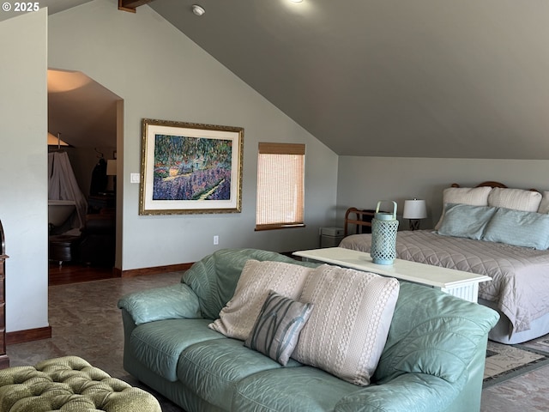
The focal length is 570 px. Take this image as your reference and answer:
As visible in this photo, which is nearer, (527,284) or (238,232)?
(527,284)

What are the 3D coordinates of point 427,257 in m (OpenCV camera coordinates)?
(1.39, 0.47, 5.14)

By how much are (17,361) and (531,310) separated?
3922 mm

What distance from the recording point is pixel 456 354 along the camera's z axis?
237 centimetres

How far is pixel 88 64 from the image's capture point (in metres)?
6.20

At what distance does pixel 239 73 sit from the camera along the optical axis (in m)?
7.38

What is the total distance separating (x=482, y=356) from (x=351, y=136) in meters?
5.40

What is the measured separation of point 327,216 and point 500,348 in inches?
173

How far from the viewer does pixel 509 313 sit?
14.5ft

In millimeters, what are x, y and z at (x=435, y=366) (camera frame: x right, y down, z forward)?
(672, 668, 2359)

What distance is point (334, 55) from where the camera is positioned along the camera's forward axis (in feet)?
19.6

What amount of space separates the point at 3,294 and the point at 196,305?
1.29 m

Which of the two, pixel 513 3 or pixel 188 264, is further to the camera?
pixel 188 264

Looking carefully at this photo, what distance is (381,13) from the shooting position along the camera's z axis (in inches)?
195

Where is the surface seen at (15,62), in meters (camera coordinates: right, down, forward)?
(-1.90, -1.06, 4.16)

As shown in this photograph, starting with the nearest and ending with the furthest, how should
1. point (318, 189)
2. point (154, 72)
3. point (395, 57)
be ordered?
point (395, 57), point (154, 72), point (318, 189)

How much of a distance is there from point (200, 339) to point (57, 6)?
3238 millimetres

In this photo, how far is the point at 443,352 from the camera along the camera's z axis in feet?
7.83

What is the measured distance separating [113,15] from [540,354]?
5467 millimetres

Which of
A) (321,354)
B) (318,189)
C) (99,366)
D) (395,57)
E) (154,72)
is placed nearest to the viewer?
(321,354)

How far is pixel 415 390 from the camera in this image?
222 cm

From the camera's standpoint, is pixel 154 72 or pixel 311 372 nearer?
pixel 311 372

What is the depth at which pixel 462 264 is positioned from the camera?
15.9 ft
